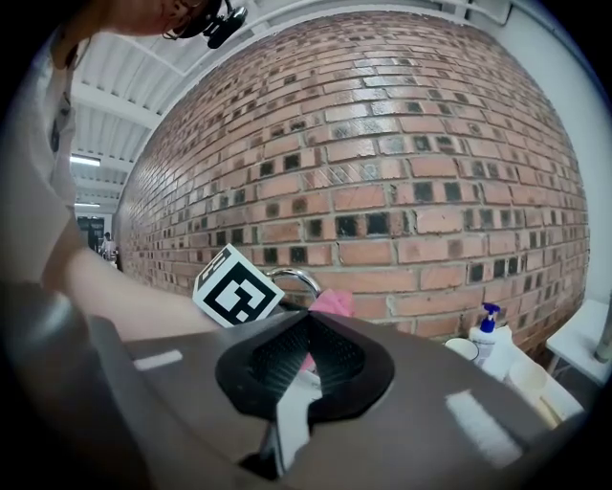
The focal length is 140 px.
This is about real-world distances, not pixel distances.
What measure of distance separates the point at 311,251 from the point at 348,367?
0.912 ft

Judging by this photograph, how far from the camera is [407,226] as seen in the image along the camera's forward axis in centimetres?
26.5

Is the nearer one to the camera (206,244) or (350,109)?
(350,109)

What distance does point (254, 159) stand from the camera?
388 mm

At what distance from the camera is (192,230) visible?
19.64 inches

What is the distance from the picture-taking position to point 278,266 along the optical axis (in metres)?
0.37

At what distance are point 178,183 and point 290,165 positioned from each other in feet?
2.14

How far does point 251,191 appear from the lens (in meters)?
0.39

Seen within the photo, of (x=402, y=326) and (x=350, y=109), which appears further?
(x=350, y=109)

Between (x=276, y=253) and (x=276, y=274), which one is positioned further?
(x=276, y=253)

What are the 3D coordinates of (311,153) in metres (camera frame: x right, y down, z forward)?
(0.010, -0.222, 0.331)

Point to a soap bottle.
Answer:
[486,331]

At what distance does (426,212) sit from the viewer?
0.820ft

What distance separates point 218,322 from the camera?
0.12 metres

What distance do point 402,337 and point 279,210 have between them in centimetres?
35.0

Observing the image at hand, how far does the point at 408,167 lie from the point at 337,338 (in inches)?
13.91

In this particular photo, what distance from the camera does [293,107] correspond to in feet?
1.13

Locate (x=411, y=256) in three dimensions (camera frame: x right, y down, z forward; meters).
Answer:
(0.218, 0.032, 0.264)
